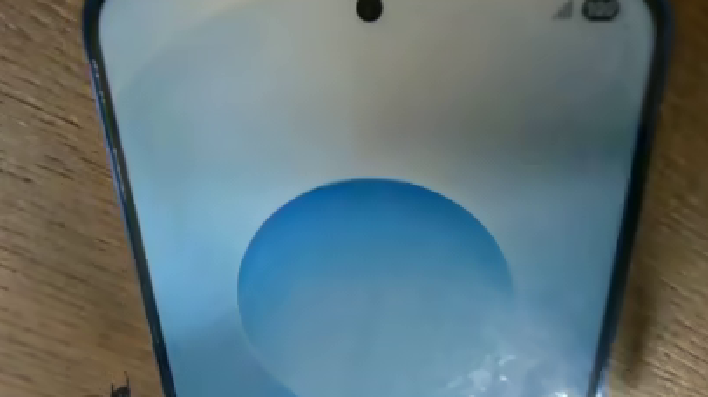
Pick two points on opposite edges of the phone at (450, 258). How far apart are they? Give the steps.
Actual size ≈ 7.8 cm
Edges: (136, 258), (626, 258)
Apparent size = 626 - 136 = 490 px
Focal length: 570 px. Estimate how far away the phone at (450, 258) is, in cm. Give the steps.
Distance from the camera = focal length * actual size / apparent size = 570 * 7.8 / 490 = 9.1 cm
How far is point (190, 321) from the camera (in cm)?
9.5
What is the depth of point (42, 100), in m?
0.087
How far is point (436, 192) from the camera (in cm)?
8.4
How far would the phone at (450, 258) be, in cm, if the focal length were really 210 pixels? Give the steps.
Distance from the camera = focal length * actual size / apparent size = 210 * 7.8 / 490 = 3.3 cm
